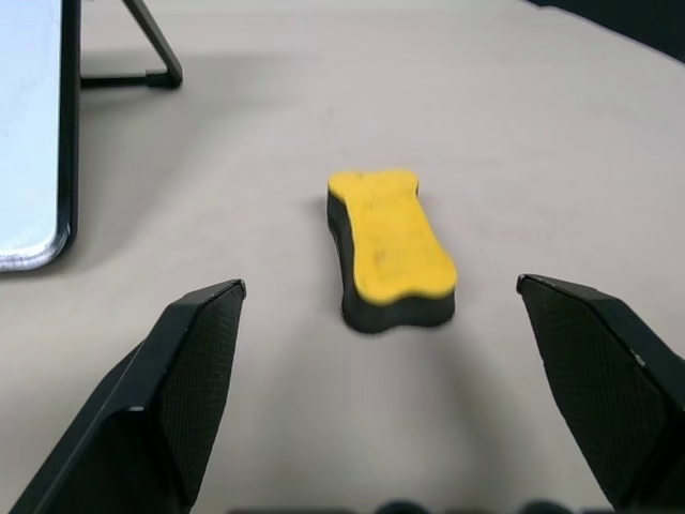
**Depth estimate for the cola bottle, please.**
not in frame

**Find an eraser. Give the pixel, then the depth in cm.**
column 392, row 245, 14.1 centimeters

